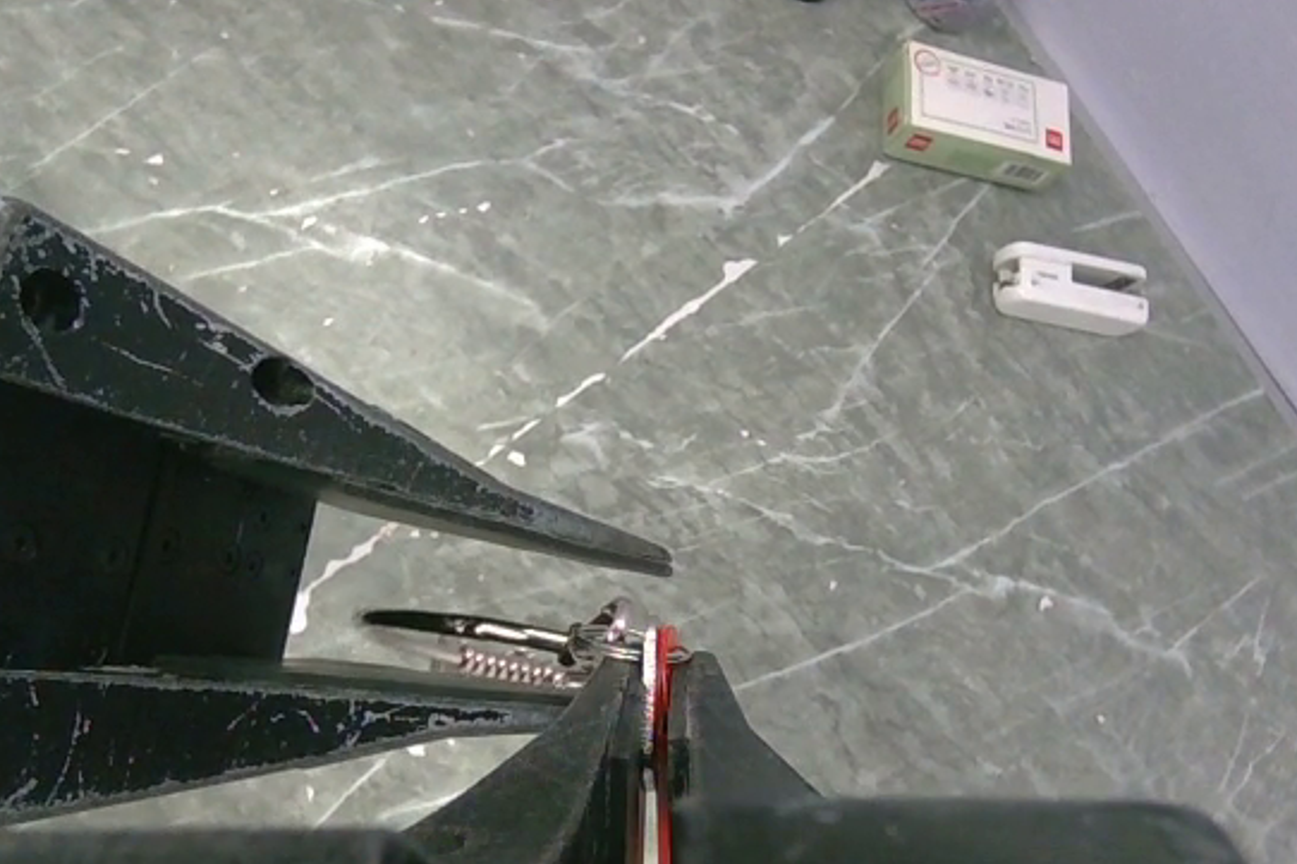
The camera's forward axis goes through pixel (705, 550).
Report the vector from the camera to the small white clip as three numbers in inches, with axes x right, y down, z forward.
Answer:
(8.0, -6.2, 21.8)
